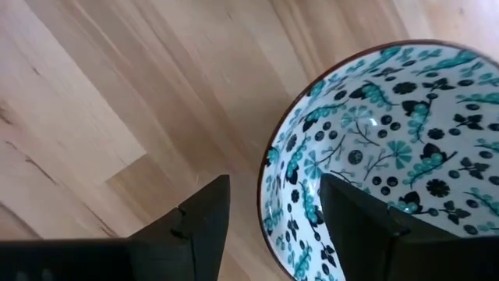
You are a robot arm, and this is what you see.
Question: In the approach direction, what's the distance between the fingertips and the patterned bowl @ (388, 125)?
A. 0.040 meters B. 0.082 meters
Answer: A

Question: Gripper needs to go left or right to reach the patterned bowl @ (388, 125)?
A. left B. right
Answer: B

